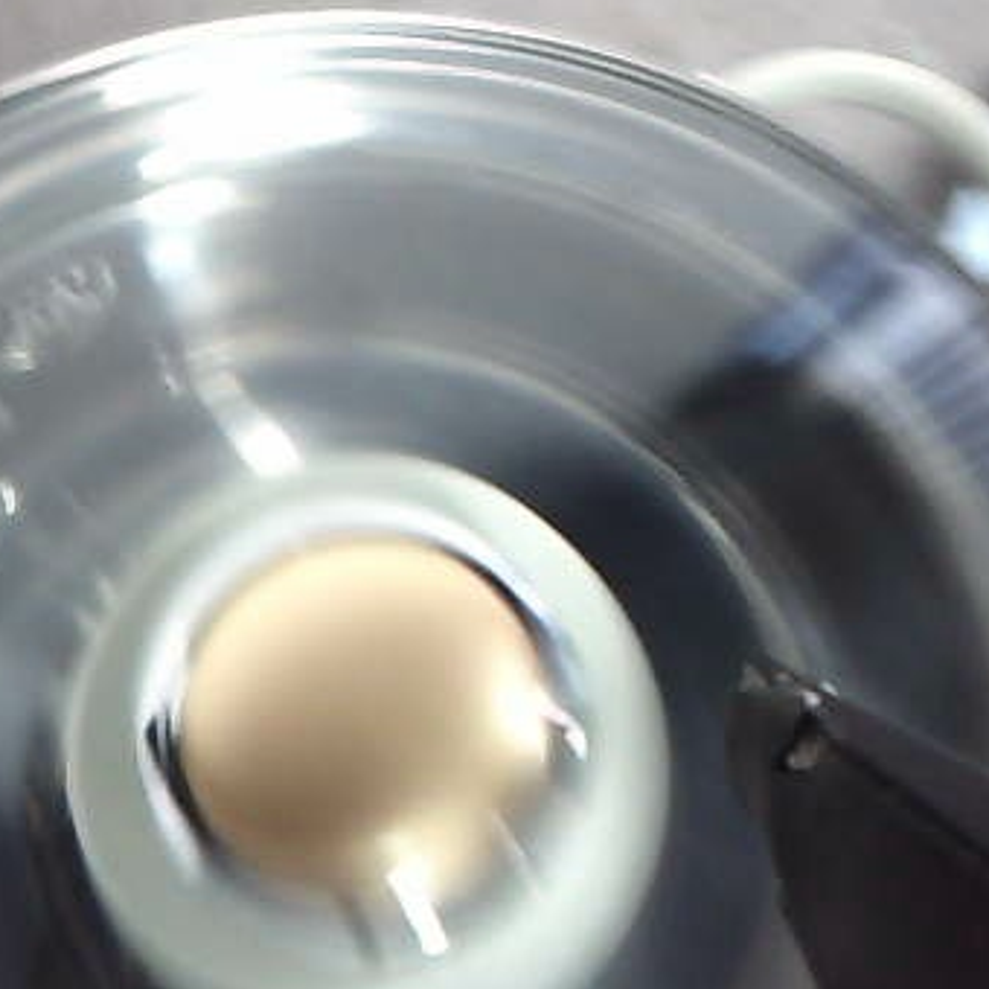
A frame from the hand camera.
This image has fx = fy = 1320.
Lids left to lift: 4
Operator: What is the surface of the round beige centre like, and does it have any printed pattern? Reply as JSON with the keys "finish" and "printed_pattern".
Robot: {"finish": "smooth and shiny", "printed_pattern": false}
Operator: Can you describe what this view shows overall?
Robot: This is a blurry close-up of a large, shiny, round object that looks like a glass lid, with a pale ring around a glossy beige centre. Bright reflections run across the glassy surface, and a dark object reaches in from the lower right. A pale curved piece that looks like a handle is at the upper right.
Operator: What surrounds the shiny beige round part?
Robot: A pale, whitish-green ring goes around it.
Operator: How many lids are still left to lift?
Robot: 4 lids
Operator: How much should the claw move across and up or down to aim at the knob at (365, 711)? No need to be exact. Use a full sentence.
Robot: Aligning the claw with the knob at (365, 711) in the gripper's frame takes 4 millimetres to the right and 7 millimetres down.
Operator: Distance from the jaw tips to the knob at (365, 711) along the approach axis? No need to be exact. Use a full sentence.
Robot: In the pointing direction, the distance still to close between the jaws and the knob at (365, 711) is 11 millimetres.
